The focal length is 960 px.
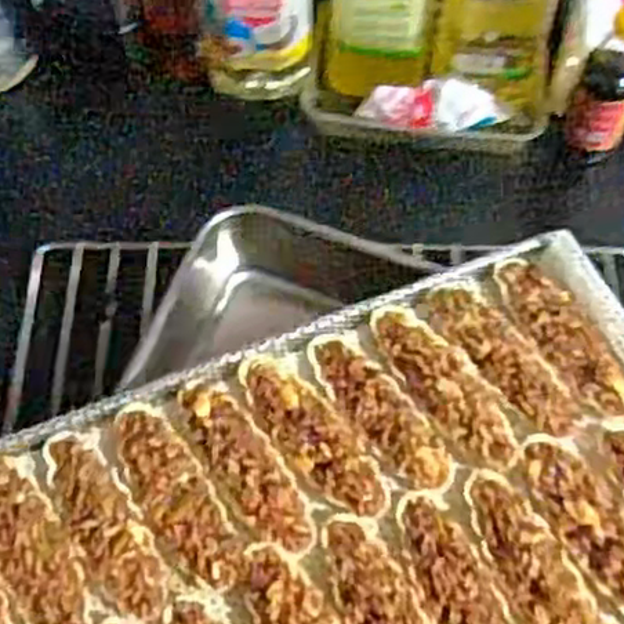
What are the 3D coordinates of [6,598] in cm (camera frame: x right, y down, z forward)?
(-14.1, 13.1, 44.7)

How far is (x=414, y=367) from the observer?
0.499m

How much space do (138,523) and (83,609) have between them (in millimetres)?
45

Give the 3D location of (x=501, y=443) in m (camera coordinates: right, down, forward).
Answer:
(0.093, 0.064, 0.480)

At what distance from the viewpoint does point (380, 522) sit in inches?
18.52

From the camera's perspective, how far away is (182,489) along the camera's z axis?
1.534 ft

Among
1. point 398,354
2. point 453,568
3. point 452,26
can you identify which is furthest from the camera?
point 452,26

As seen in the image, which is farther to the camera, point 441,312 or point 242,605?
point 441,312

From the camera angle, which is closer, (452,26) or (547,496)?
(547,496)

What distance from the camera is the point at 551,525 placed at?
1.527 feet

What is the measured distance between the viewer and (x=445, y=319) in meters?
0.516

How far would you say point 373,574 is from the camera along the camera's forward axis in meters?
0.445

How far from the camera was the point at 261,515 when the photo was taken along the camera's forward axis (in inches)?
18.31

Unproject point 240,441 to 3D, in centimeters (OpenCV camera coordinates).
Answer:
(-3.5, 6.3, 48.0)

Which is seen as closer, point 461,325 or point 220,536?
point 220,536

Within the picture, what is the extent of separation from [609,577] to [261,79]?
1.402 ft

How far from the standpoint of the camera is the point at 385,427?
48.3 cm

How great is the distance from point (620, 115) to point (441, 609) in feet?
1.193

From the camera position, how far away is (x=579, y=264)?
1.732 ft

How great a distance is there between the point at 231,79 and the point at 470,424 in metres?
0.337

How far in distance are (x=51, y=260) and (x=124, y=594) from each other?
0.881 ft

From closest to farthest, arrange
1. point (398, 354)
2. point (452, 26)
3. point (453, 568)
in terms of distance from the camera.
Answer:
point (453, 568) < point (398, 354) < point (452, 26)

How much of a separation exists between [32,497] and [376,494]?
165mm
